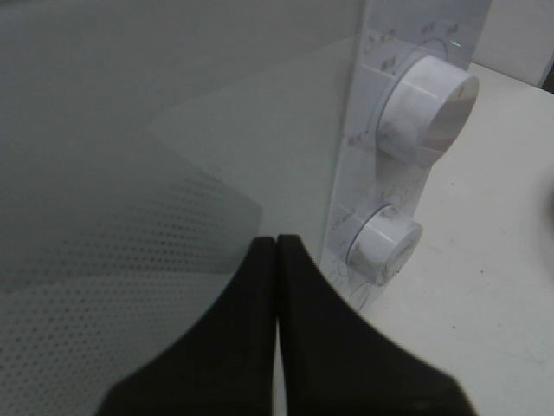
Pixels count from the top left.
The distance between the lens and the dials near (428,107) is 131mm.
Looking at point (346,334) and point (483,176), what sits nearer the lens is point (346,334).
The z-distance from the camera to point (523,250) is 320mm.
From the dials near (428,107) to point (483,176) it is 281mm.
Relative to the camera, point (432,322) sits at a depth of 276mm.
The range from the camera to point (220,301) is 85mm.
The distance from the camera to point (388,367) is 60mm.
